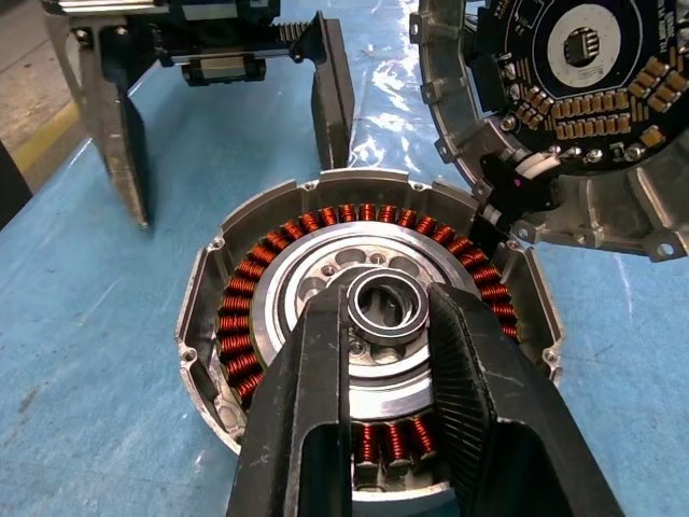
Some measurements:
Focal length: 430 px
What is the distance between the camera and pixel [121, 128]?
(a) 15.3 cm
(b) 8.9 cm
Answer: a
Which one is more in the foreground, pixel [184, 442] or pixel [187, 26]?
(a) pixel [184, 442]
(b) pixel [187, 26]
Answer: a
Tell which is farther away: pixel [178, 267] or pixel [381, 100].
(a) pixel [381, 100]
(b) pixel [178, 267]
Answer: a
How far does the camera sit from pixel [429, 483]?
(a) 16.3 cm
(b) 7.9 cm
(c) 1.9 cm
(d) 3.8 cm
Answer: b
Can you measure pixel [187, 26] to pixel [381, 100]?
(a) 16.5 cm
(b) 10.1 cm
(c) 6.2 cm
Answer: b
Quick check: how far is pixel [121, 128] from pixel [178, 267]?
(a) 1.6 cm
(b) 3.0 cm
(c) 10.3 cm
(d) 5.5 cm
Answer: d
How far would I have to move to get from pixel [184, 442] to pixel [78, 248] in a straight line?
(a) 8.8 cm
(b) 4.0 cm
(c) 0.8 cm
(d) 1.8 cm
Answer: a
